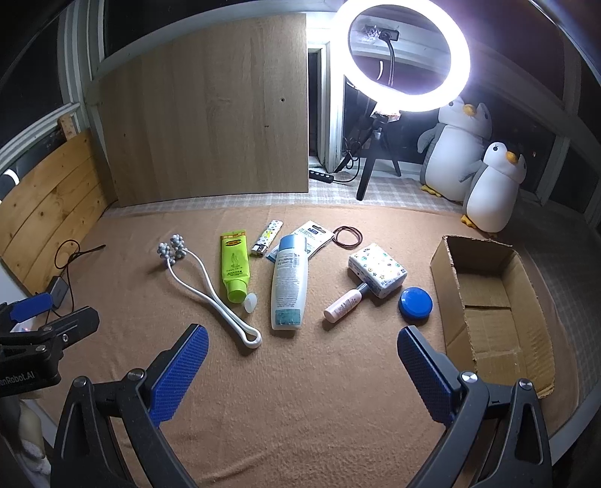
Planning a pinch grasp on the green tube seen at (234, 255): how wide is it? Tell me briefly.
Answer: About 43 mm, judging by the image.
What's the z-distance of the green tube seen at (234, 255) from the camera? Tell me briefly.
Answer: Somewhere near 359 mm.
